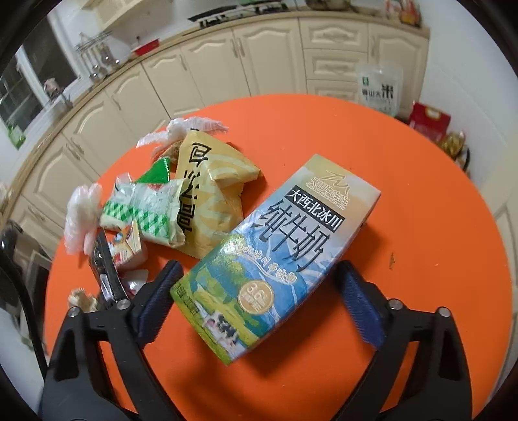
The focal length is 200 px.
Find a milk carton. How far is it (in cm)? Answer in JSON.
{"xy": [275, 256], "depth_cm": 8.9}
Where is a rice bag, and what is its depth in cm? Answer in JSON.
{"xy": [381, 88], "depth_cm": 87.5}
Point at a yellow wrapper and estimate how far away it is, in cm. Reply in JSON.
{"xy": [209, 190], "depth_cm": 13.9}
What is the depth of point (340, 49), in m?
0.83
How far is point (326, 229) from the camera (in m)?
0.09
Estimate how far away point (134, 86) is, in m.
1.13
